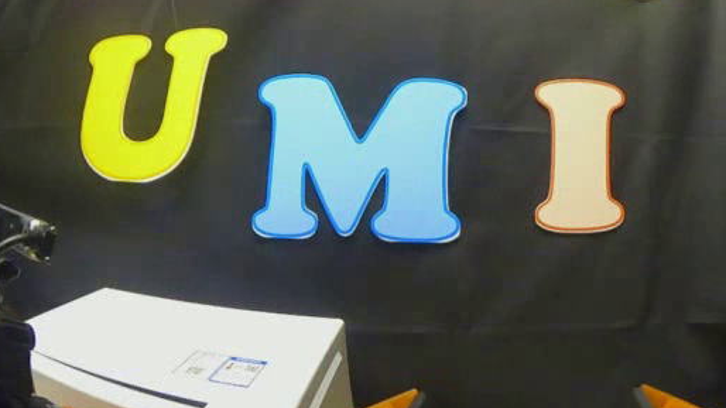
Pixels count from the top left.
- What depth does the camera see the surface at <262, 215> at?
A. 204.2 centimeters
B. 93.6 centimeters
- B. 93.6 centimeters
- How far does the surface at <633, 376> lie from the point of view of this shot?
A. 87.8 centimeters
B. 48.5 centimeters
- A. 87.8 centimeters
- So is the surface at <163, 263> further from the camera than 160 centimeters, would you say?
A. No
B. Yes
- A. No
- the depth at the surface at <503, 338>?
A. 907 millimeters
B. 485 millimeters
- A. 907 millimeters
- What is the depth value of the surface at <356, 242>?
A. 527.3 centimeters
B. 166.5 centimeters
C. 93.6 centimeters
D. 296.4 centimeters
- C. 93.6 centimeters
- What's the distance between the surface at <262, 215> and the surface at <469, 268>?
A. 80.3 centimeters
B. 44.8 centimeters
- B. 44.8 centimeters
